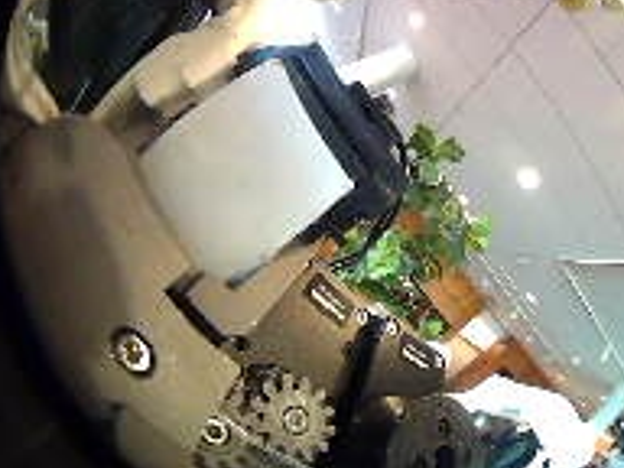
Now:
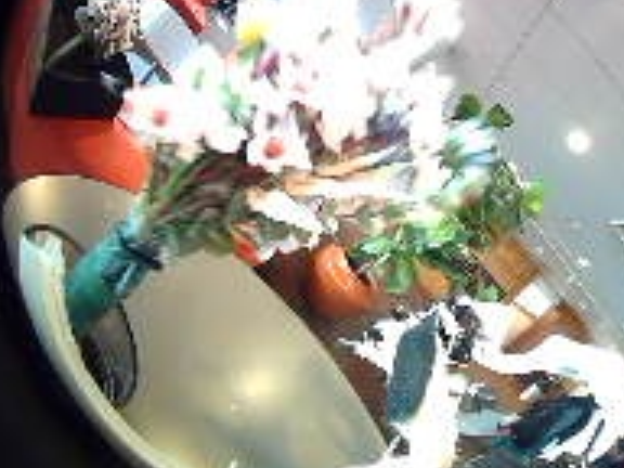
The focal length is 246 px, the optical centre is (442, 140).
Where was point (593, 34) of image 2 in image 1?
[550, 77]
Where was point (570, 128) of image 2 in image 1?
[521, 165]
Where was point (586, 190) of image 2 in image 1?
[534, 226]
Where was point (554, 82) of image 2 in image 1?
[509, 120]
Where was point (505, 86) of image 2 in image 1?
[461, 120]
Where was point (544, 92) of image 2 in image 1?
[498, 129]
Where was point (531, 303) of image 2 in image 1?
[476, 336]
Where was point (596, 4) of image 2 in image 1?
[556, 50]
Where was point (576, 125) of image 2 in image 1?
[528, 162]
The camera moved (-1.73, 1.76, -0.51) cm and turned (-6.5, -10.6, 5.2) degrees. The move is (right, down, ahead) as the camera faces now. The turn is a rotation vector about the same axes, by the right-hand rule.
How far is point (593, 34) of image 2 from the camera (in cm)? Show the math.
Same point in image 1: (550, 77)
Lens distortion: too large to triangulate
Depth ≈ 168.0 cm
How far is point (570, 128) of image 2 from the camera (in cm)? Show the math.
Same point in image 1: (521, 165)
Lens distortion: too large to triangulate
Depth ≈ 256.0 cm
